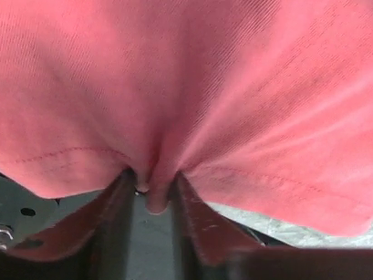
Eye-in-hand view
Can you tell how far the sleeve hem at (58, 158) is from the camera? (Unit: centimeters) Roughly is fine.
Around 13 cm.
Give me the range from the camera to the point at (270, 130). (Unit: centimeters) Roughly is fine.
Around 12 cm.
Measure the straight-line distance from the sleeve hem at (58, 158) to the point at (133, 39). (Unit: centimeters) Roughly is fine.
Around 5 cm.
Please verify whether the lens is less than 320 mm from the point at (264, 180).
Yes.
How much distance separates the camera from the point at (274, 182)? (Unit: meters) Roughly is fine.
Around 0.15 m.
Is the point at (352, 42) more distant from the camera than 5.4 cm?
Yes.
